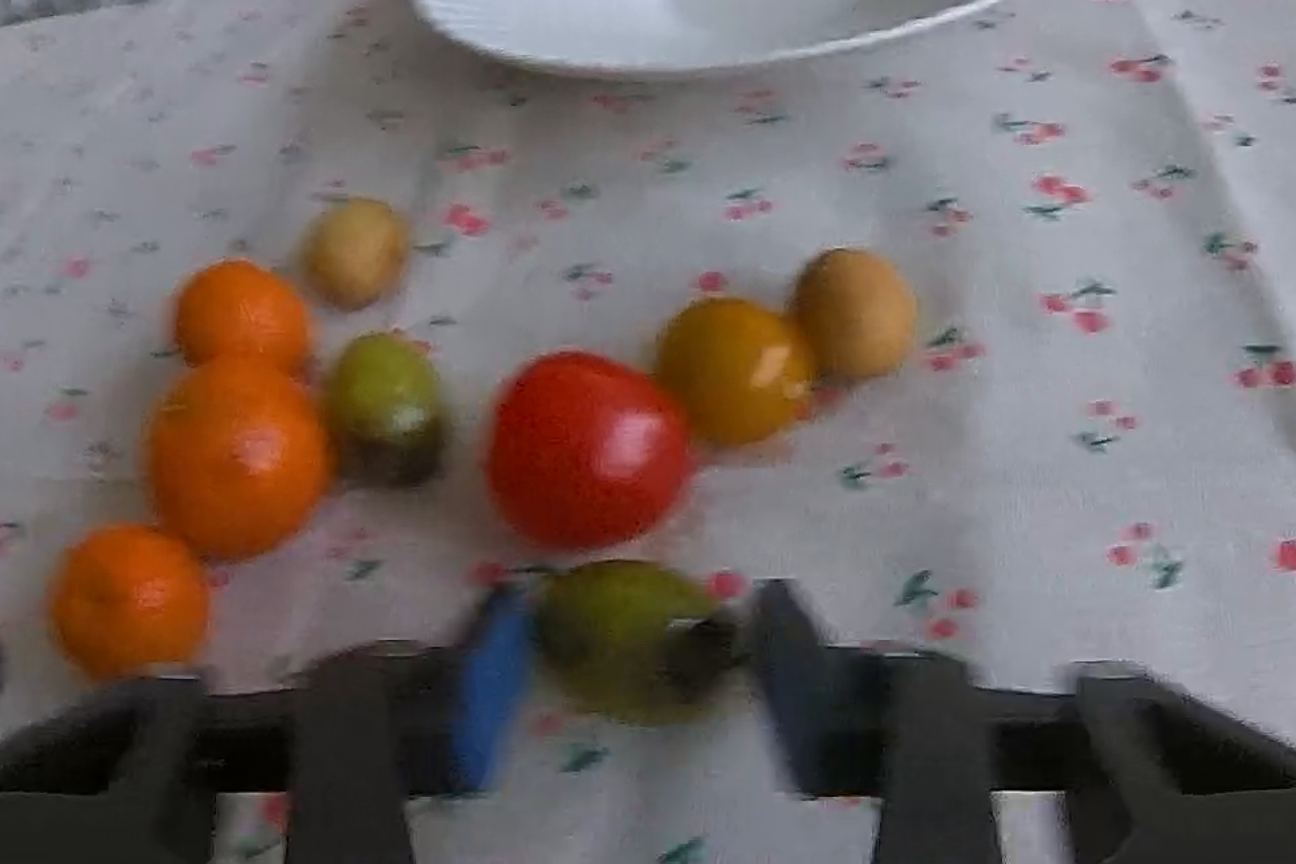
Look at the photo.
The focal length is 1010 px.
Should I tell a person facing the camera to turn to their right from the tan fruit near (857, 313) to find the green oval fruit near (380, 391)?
yes

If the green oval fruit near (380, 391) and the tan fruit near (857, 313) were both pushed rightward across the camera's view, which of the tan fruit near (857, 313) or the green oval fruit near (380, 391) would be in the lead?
the tan fruit

